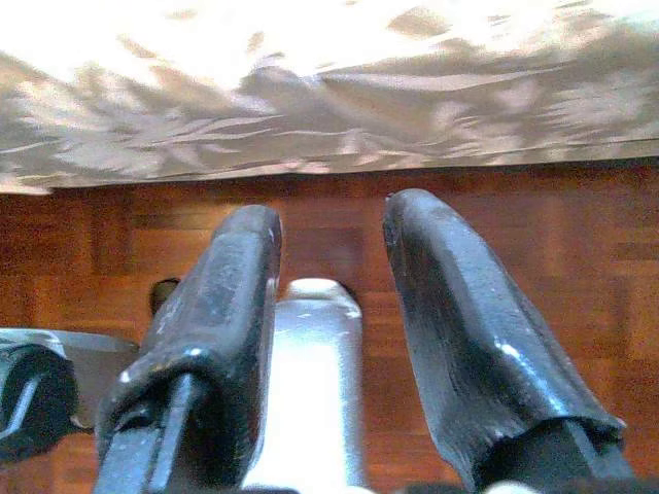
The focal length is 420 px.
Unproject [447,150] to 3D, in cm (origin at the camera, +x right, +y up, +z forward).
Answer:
(14.4, 10.9, 48.1)

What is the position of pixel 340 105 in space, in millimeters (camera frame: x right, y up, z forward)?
(13, 118, 350)

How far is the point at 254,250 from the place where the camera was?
70 mm

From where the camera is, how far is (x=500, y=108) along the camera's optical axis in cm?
38.7

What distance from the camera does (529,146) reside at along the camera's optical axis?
484 mm

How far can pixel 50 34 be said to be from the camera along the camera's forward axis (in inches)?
10.89

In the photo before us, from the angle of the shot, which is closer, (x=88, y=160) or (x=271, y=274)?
(x=271, y=274)

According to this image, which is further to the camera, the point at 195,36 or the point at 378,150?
the point at 378,150

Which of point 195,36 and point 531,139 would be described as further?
point 531,139

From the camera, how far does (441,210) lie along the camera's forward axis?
0.265 feet

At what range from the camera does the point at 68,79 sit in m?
0.299

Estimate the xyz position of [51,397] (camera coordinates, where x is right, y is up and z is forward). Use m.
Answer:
(-0.224, -0.127, 0.335)

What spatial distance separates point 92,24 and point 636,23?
15.06 inches

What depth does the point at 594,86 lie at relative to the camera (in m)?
0.363

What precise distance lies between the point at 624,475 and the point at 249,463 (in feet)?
0.179

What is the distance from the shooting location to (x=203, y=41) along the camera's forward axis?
0.284 meters

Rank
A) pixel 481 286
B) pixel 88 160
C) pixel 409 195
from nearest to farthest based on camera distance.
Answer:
pixel 481 286, pixel 409 195, pixel 88 160

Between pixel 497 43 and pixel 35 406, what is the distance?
44.7 cm

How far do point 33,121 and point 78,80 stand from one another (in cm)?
7.9

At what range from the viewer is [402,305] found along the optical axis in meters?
0.093

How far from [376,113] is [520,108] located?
0.471 ft

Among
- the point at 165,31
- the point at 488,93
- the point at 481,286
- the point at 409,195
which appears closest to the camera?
the point at 481,286

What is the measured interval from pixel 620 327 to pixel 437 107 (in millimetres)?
566
